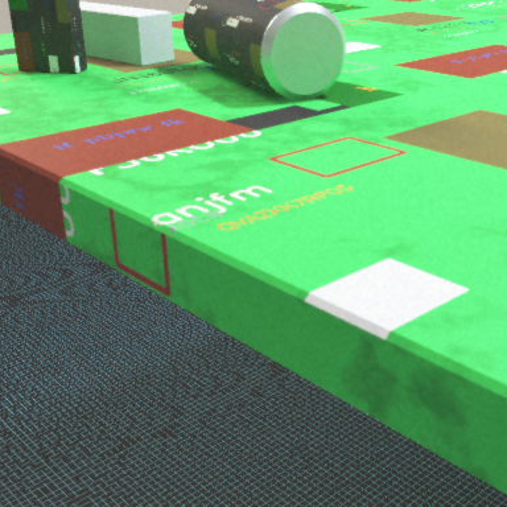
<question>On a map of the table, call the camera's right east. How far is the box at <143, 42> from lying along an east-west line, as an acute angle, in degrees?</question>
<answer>44°</answer>
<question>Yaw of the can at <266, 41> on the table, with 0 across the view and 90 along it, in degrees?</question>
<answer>66°</answer>
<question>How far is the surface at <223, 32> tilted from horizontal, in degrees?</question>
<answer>77°</answer>
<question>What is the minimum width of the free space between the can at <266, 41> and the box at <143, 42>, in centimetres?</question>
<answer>2.6 cm</answer>
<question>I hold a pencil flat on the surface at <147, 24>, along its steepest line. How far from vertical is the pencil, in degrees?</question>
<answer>0°</answer>
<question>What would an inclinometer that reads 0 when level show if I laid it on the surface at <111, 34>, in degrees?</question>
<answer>90°</answer>
